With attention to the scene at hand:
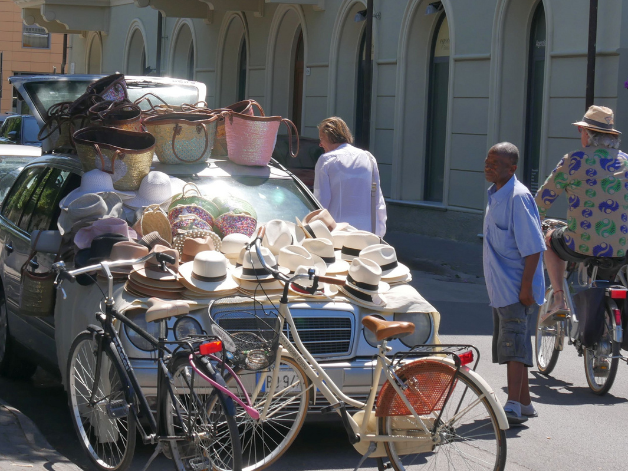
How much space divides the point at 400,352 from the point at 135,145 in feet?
8.05

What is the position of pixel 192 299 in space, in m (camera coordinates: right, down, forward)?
(-0.64, 0.34, 6.29)

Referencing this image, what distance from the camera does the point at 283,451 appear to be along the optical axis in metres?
5.91

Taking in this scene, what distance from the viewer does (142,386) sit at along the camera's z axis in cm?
602

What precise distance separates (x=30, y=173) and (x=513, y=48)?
40.0ft

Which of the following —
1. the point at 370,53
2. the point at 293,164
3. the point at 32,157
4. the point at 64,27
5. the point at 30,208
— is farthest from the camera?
the point at 64,27

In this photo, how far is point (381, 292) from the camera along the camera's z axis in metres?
6.78

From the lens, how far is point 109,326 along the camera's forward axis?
5.82 m

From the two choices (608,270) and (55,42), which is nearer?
(608,270)

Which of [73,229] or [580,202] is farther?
[580,202]

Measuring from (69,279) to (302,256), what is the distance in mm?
1327

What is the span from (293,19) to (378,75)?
4.45 m

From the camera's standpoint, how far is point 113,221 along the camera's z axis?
267 inches

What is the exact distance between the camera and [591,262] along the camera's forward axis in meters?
8.71

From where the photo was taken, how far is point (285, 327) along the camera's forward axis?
5.93 metres

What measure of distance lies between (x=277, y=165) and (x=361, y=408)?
2.99 m

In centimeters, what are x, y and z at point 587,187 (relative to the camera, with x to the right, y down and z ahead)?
(193, -34, 855)

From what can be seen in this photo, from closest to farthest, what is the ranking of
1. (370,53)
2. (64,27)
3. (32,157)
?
(32,157) < (370,53) < (64,27)

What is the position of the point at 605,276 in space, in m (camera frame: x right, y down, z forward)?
(2.09, 0.29, 8.69)

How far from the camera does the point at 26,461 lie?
19.6 ft

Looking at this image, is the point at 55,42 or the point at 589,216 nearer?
the point at 589,216

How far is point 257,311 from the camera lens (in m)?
6.33

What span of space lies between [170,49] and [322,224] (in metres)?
25.7
